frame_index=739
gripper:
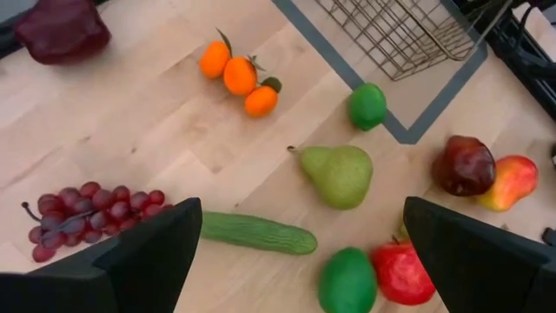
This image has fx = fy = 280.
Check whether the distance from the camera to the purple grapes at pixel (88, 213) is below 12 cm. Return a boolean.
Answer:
false
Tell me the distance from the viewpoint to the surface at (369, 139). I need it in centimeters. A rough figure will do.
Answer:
around 42 cm
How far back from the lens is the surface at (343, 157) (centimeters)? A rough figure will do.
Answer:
around 34 cm
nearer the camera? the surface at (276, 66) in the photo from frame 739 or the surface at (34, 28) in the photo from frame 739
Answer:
the surface at (34, 28) in the photo from frame 739
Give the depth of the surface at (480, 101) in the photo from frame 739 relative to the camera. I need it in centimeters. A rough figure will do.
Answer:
around 49 cm
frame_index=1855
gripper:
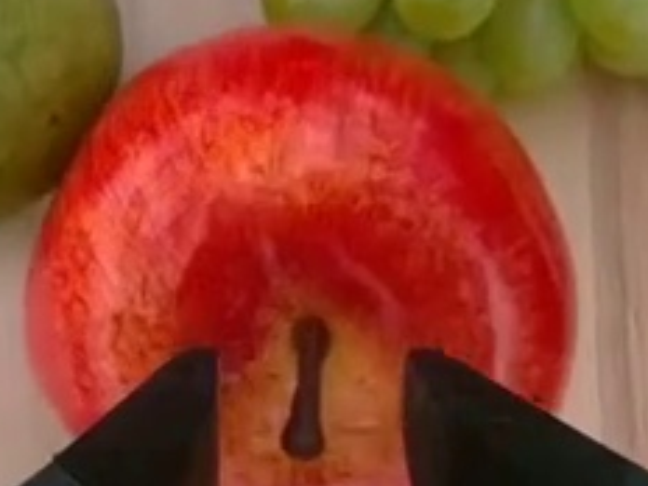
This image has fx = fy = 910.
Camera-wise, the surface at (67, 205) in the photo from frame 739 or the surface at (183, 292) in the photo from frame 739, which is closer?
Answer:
the surface at (67, 205) in the photo from frame 739
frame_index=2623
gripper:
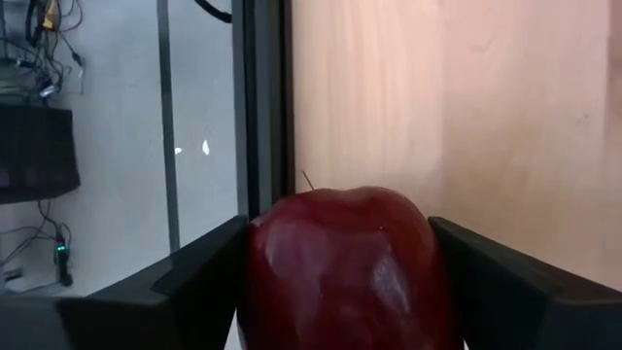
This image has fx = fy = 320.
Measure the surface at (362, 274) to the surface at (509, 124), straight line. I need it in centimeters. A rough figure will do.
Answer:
around 7 cm
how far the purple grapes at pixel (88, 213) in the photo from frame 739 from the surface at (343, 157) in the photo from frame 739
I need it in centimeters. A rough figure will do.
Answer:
around 27 cm
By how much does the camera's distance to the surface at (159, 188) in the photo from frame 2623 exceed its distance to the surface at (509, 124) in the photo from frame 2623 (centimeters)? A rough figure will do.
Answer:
around 139 cm
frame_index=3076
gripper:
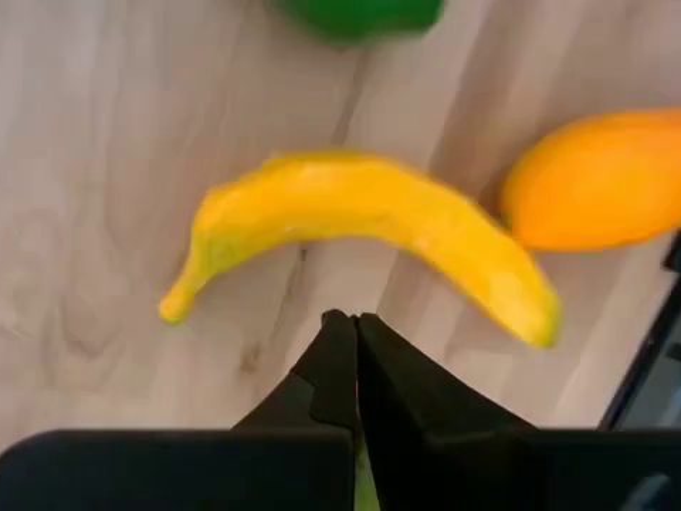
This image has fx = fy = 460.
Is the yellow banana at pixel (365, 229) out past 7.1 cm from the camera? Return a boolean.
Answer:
true
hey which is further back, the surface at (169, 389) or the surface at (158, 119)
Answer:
the surface at (169, 389)
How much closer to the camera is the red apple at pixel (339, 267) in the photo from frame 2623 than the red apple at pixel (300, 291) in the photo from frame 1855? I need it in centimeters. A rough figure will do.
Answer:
4 cm
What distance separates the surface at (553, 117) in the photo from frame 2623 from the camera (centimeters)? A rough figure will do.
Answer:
around 10 cm
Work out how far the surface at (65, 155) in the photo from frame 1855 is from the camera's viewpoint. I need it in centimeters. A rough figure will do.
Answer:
around 14 cm
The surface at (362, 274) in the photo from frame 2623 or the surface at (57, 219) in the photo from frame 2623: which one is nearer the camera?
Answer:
the surface at (362, 274) in the photo from frame 2623
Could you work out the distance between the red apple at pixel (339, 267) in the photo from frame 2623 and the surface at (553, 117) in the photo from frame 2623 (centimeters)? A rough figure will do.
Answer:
around 8 cm
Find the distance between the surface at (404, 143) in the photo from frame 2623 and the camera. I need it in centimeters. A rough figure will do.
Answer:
around 12 cm
